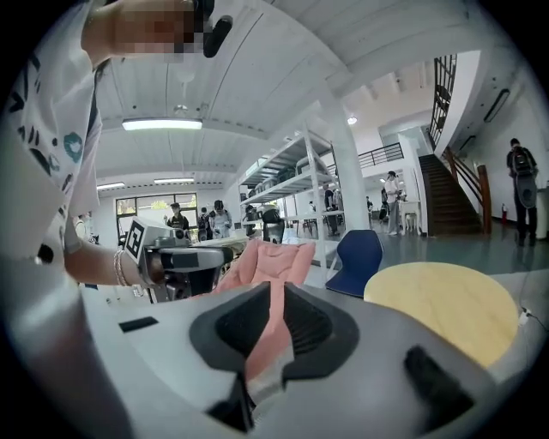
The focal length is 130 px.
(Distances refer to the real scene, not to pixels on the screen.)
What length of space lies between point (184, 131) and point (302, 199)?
18.445ft

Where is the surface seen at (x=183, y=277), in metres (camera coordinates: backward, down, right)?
(-0.186, 0.100, -0.162)

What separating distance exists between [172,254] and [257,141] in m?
3.205

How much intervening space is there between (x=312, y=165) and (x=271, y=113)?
1.697m

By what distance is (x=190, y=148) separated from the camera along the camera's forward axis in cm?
254.8

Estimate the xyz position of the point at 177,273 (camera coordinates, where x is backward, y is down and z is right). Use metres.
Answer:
(-0.180, 0.092, -0.169)

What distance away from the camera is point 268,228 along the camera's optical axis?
1685 mm

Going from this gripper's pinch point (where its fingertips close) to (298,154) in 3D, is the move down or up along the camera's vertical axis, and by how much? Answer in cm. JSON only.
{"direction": "up", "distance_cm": 95.7}

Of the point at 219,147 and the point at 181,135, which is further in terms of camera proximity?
the point at 219,147

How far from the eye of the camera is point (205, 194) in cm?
496.7

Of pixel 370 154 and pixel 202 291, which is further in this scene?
pixel 370 154

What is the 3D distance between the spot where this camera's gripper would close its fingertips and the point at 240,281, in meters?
0.947

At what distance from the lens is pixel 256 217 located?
2474 mm

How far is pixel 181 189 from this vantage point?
4.452 metres

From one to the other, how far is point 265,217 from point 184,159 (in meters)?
3.110

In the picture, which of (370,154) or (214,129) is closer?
(214,129)

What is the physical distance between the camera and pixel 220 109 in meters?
1.646

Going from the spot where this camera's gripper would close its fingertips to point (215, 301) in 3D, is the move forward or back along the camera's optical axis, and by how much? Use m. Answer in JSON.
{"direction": "back", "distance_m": 0.044}

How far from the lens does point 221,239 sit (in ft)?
7.487

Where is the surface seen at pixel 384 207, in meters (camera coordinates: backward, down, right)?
(-2.760, -0.323, 2.811)

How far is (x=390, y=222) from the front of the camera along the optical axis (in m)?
2.611

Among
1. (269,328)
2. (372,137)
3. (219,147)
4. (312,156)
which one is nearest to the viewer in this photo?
(269,328)

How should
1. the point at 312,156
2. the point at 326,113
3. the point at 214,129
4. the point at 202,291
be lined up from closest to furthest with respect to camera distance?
the point at 202,291 → the point at 312,156 → the point at 326,113 → the point at 214,129

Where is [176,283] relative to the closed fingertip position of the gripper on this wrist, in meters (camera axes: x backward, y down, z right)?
(-0.070, 0.055, -0.164)

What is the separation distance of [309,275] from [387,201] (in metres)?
2.718

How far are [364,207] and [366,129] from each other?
6892mm

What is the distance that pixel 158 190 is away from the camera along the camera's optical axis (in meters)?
3.952
